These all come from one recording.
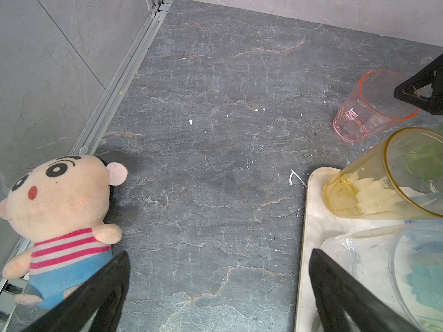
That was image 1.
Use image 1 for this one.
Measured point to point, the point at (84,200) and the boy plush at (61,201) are 2.1 cm apart.
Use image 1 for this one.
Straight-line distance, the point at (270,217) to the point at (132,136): 27.6 cm.
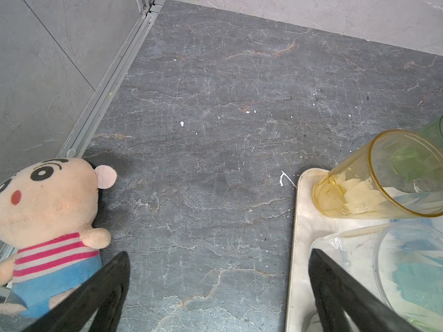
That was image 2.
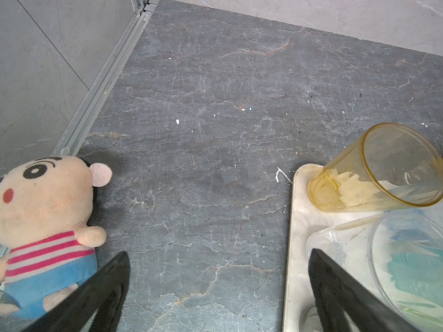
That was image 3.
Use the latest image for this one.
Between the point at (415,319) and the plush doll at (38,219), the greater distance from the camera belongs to the plush doll at (38,219).
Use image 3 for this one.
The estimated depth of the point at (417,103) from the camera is 39.1 cm.
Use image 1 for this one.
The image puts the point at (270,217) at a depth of 29.4 cm.
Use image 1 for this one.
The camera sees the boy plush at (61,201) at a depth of 21.6 cm.
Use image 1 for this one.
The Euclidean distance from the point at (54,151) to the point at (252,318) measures 42.6 cm.
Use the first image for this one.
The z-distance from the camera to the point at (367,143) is 33.7 cm.
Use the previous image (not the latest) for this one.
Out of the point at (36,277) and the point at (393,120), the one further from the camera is the point at (393,120).
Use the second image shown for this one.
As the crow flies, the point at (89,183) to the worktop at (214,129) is 20.8 cm.
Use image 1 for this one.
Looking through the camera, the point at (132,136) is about 33.7 cm away.
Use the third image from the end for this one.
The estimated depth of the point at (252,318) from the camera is 25.4 cm.
